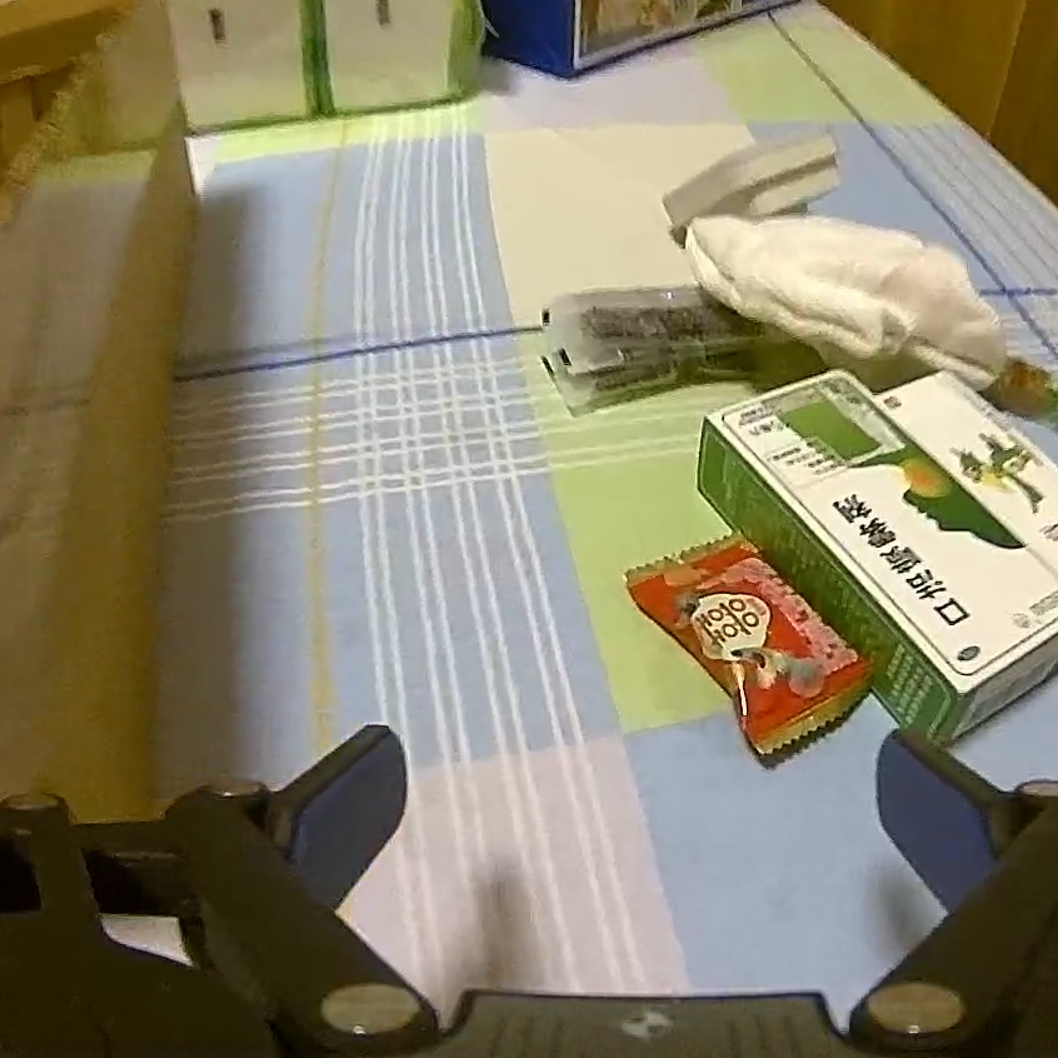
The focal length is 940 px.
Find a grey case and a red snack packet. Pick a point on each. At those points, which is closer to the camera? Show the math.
Grey case: pixel (758, 179), depth ~ 34.4 cm
Red snack packet: pixel (745, 642), depth ~ 23.9 cm
Compare the depths: 23.9 < 34.4
Closer: red snack packet
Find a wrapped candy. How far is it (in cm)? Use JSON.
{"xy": [1033, 388], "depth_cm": 33.1}
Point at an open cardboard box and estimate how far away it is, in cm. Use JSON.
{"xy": [58, 323], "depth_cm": 18.4}
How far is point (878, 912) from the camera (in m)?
0.206
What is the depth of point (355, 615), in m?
0.255
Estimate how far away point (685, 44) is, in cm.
57.4
